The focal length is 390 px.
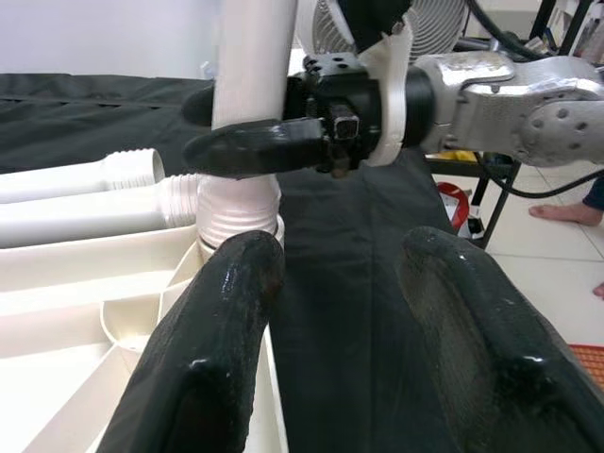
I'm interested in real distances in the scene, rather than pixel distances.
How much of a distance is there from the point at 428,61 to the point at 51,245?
10.27 inches

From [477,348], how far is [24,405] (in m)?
0.235

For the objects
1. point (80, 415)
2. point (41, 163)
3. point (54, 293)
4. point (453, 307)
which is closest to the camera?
point (453, 307)

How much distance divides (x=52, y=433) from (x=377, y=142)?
8.43 inches

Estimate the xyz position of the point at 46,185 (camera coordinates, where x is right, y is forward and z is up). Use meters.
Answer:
(-0.208, 0.298, 0.032)

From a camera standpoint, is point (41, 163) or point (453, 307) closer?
point (453, 307)

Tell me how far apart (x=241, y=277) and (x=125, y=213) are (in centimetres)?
23.1

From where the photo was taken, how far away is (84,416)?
186 millimetres

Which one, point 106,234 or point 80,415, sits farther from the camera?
point 106,234

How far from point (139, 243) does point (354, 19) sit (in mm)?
187

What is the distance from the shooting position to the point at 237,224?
0.232m

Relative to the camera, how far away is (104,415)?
7.72 inches

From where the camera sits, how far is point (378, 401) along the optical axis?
0.215 m

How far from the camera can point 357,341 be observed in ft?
0.801

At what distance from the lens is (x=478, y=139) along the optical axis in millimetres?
232

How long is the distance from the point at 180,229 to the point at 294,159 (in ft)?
0.343

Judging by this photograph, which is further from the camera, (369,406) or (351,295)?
(351,295)

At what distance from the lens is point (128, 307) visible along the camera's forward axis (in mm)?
220

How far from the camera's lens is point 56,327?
0.217 meters

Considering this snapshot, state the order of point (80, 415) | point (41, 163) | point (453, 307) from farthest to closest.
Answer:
point (41, 163) > point (80, 415) > point (453, 307)

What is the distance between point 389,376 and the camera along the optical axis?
22.6 cm

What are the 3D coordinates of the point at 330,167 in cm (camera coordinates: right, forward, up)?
(1.2, 20.9, 3.2)

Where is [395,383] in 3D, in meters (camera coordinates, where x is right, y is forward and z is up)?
(0.051, 0.223, -0.092)
